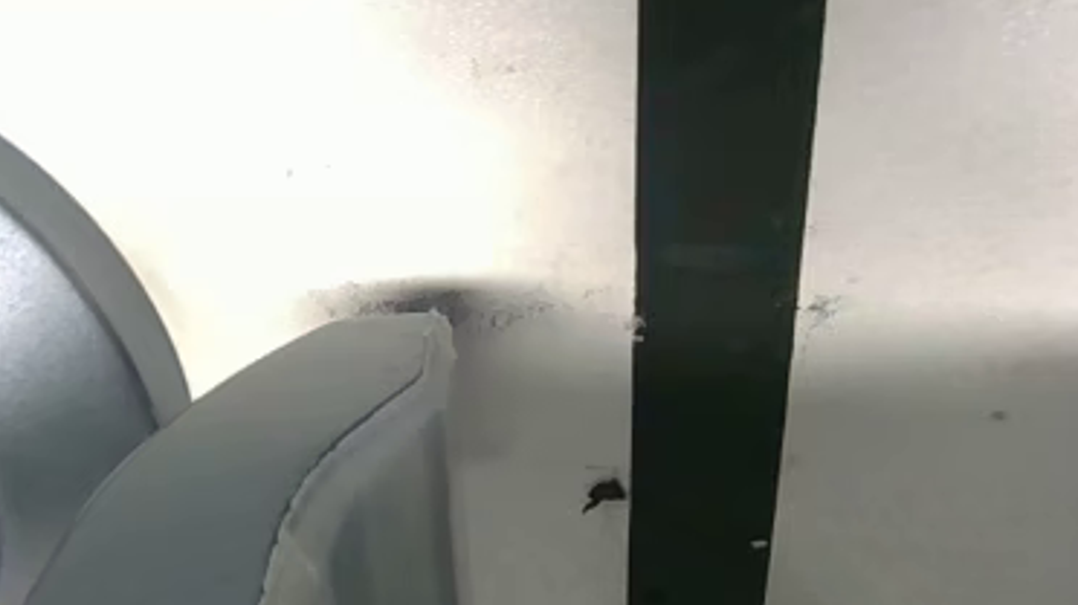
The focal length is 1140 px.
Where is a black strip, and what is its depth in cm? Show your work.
Position in the image: (734, 288)
Opposite edges: (634, 280), (799, 296)
Size in pixels = sqrt((799 - 634)**2 + (296 - 280)**2) = 166 px
Actual size ~ 2.0 cm
Depth = focal length * actual size / size in pixels = 1140 * 2.0 / 166 = 13.7 cm
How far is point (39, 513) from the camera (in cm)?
15.9
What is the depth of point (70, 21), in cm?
14.0
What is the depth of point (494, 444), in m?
0.161
